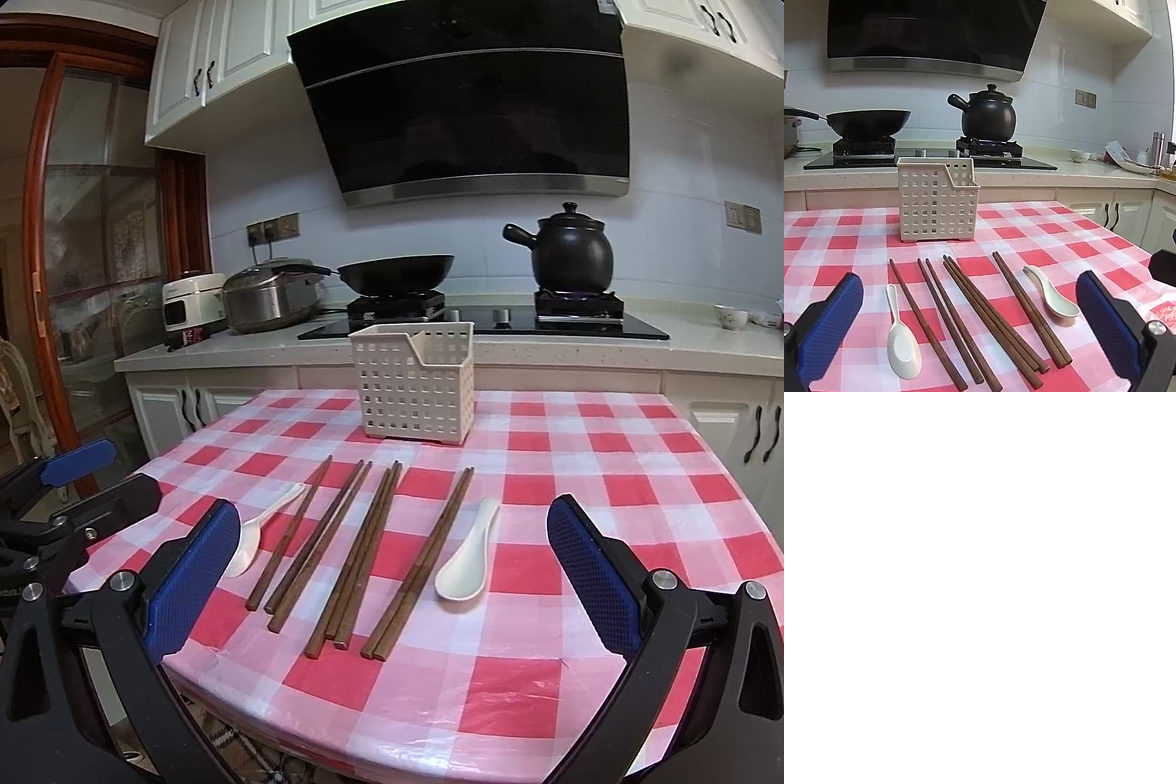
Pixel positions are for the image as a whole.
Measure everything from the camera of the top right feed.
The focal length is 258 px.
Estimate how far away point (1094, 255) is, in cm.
44.7
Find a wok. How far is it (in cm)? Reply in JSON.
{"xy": [866, 122], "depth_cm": 73.3}
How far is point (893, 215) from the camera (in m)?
0.60
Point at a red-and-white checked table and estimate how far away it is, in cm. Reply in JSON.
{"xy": [811, 258], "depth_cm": 37.0}
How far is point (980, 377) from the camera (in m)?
0.20
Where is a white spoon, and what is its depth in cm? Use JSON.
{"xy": [903, 340], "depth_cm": 21.9}
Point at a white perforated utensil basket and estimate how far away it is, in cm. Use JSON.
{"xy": [936, 199], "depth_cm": 45.0}
